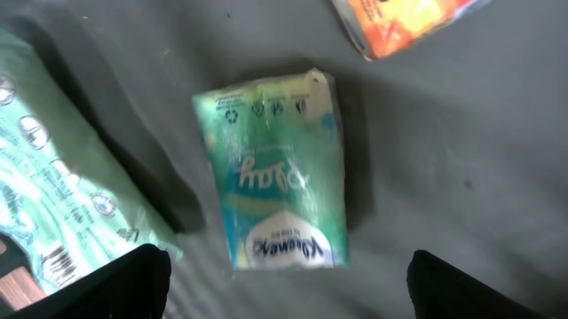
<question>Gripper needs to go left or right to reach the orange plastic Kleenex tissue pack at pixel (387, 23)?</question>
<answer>I'd say right.</answer>
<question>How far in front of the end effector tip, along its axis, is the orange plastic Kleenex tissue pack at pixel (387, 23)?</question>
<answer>25 mm in the pointing direction.</answer>
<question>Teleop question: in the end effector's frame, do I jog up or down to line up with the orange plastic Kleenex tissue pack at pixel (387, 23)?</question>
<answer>Move up.</answer>
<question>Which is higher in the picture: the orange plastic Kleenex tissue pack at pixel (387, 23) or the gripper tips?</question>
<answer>In the picture, the orange plastic Kleenex tissue pack at pixel (387, 23) appears higher than the gripper tips.</answer>
